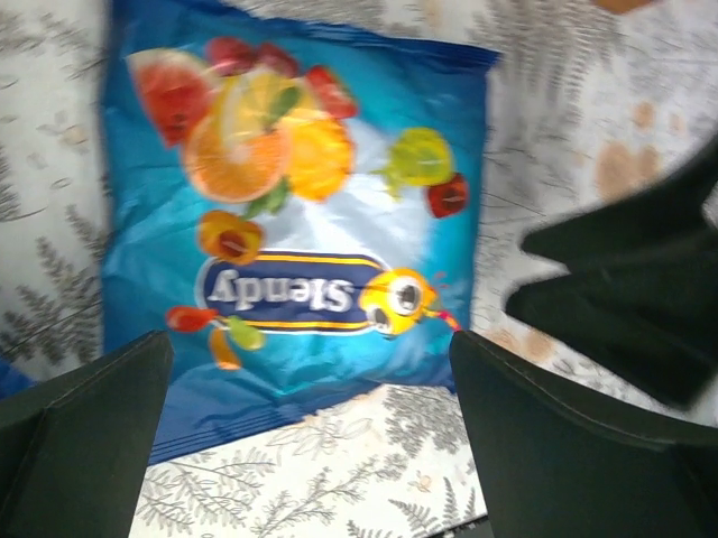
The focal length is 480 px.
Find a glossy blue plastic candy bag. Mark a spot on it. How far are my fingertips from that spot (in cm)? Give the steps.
Where the fingertips would meet: pixel (312, 335), depth ≈ 14.9 cm
Glossy blue plastic candy bag: pixel (295, 129), depth ≈ 20.5 cm
Forward = object depth − fingertip depth = 20.5 − 14.9 = 5.6 cm
Right of the fingertips ≈ -0.8 cm
Down from the fingertips ≈ -8.1 cm
Straight-line distance = √(forward² + right² + down²) = √(5.6² + (-0.8)² + (-8.1)²) = 9.9 cm
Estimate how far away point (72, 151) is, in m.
0.201
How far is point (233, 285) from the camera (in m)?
0.206
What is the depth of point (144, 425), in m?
0.125
